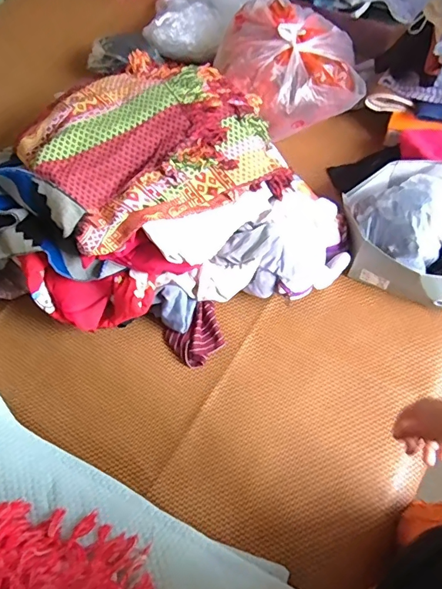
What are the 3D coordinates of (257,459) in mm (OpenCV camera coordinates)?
(69, 316, 847)

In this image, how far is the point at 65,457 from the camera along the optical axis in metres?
0.76

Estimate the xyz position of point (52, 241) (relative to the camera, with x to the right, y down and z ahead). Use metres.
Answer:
(-0.327, -0.102, 0.858)

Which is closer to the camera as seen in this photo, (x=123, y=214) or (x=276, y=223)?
(x=123, y=214)

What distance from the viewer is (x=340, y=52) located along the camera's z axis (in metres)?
1.16

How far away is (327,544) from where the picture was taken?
762 mm

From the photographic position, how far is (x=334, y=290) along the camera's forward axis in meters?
1.00

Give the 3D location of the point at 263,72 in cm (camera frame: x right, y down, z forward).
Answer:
(10.4, -54.1, 107.6)

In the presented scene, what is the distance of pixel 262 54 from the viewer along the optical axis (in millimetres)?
1087

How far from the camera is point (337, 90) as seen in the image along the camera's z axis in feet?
3.54

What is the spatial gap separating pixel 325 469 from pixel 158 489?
31.2cm

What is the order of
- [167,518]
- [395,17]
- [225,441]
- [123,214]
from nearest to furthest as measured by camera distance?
[167,518] → [123,214] → [225,441] → [395,17]

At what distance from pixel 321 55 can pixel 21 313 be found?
953 millimetres

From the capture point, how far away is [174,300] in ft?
2.99

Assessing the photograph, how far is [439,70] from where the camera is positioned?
1008mm

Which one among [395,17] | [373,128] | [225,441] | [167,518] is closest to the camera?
[167,518]

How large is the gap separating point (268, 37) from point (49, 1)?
0.99 m

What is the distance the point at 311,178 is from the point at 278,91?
228 millimetres

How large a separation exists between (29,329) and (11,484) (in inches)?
15.62

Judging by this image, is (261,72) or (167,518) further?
(261,72)

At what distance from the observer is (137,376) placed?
936 mm

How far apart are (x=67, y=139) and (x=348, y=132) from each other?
2.356 feet

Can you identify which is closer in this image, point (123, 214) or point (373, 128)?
point (123, 214)
